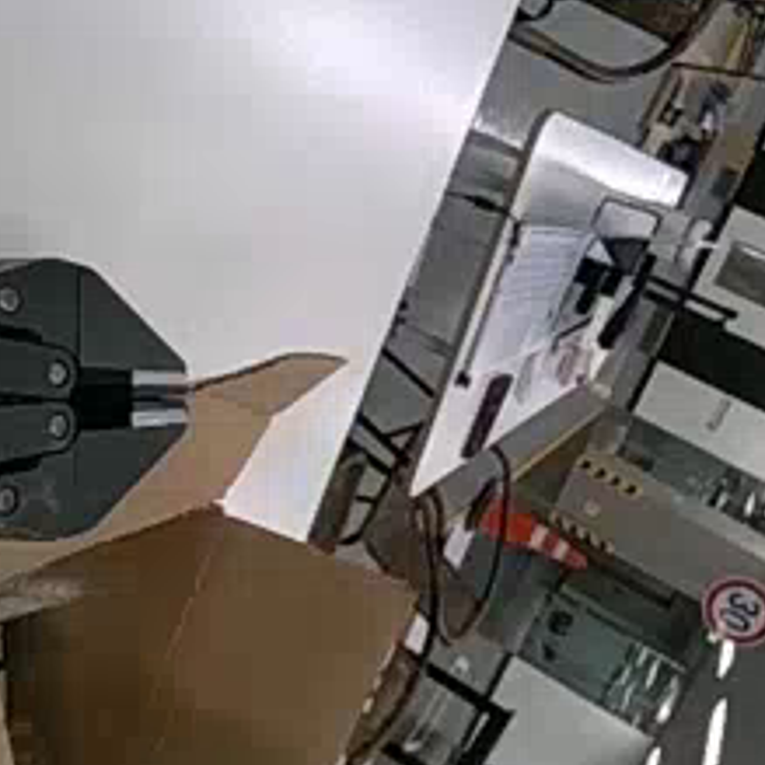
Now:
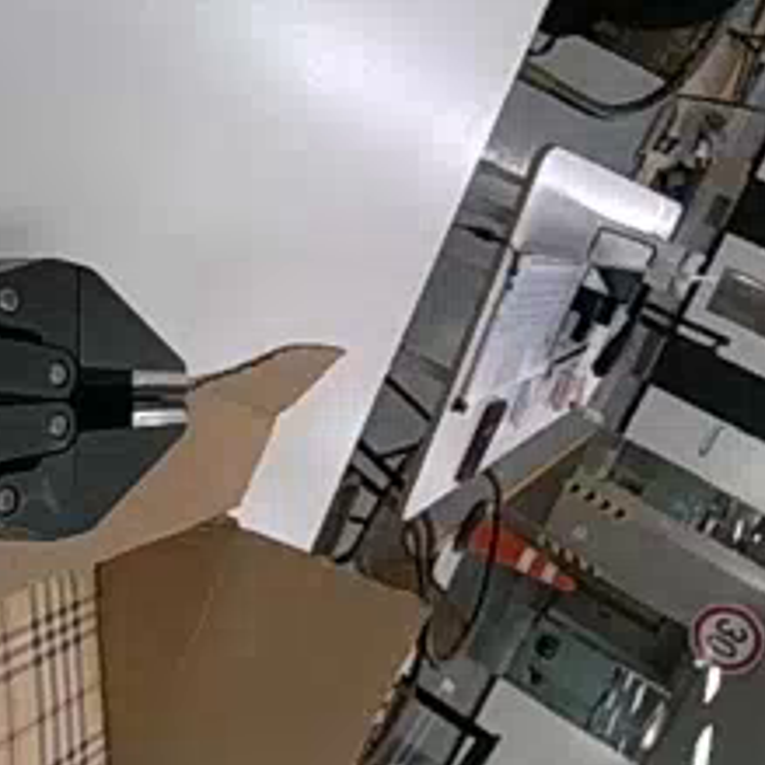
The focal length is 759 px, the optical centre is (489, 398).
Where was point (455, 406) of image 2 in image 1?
[459, 381]
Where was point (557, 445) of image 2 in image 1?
[565, 421]
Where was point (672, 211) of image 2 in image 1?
[677, 180]
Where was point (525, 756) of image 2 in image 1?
[542, 731]
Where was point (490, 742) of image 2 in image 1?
[504, 718]
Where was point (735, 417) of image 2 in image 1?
[744, 392]
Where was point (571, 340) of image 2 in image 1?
[575, 313]
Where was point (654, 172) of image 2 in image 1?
[659, 145]
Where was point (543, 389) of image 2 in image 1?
[548, 363]
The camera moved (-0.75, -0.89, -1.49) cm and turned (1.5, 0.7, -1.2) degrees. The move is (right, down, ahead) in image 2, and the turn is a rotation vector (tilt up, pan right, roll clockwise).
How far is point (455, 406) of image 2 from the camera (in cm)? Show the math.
In image 1: (459, 381)
Lens distortion: small
Without the rotation = (459, 381) rotated by (-1.5, -0.7, 1.2) degrees = (450, 400)
Parallax in y = 400 − 406 = -6 px, too small to triangulate
Depth ≈ 111.4 cm
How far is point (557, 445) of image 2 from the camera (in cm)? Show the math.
In image 1: (565, 421)
Lens distortion: small
Without the rotation = (565, 421) rotated by (-1.5, -0.7, 1.2) degrees = (555, 442)
Parallax in y = 442 − 445 = -3 px, too small to triangulate
Depth ≈ 738.4 cm
